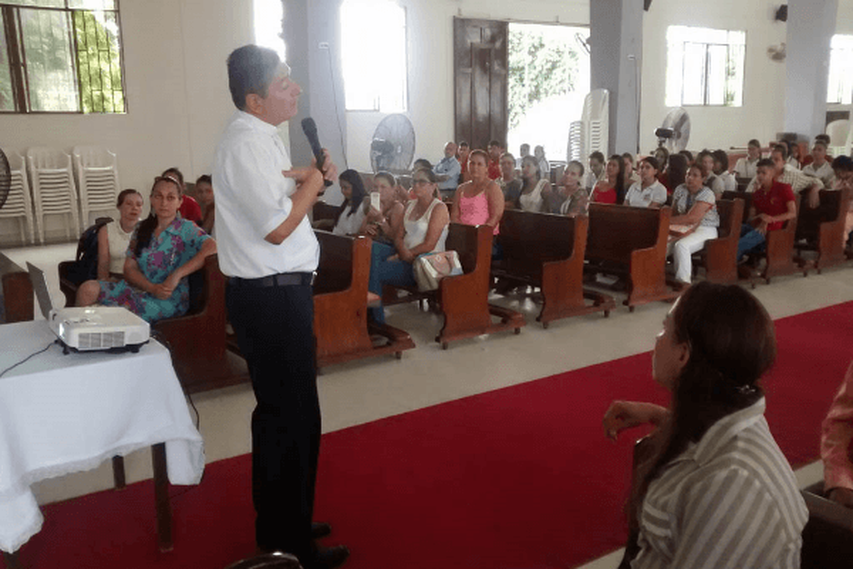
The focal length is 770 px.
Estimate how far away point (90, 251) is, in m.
4.516
